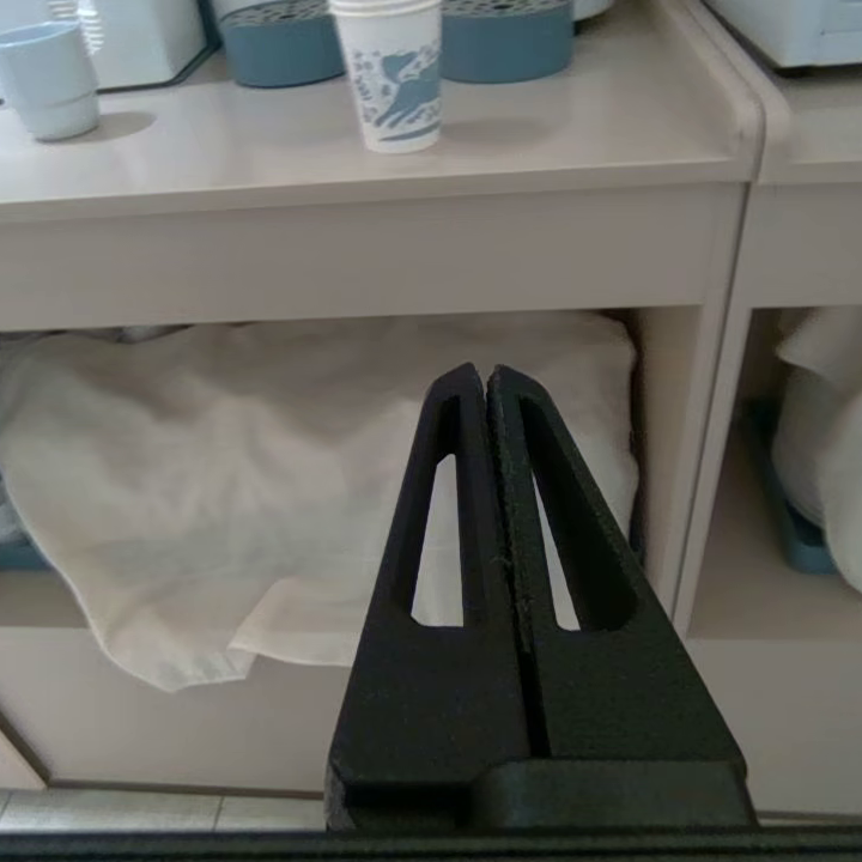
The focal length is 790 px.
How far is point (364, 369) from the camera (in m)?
0.823
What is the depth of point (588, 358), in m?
0.799
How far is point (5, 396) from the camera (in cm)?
89.8
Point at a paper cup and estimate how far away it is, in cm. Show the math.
Location: (394, 121)
Endpoints: (348, 76), (438, 76)
Size in the image = 438 - 348 = 90 px
True size: about 5.7 cm
Depth = focal length * true size / size in the image = 790 * 5.7 / 90 = 50.0 cm
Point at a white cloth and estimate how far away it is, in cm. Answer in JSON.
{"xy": [202, 447], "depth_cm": 82.0}
